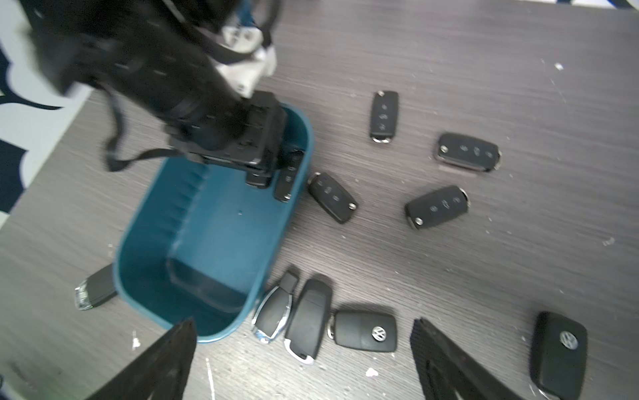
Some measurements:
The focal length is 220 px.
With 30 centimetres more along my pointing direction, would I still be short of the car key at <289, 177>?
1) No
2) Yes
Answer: 1
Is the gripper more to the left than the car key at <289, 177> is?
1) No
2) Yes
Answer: 1
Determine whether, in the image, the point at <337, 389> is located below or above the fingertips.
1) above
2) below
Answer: 2
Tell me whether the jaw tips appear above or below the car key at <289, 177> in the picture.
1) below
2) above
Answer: 1
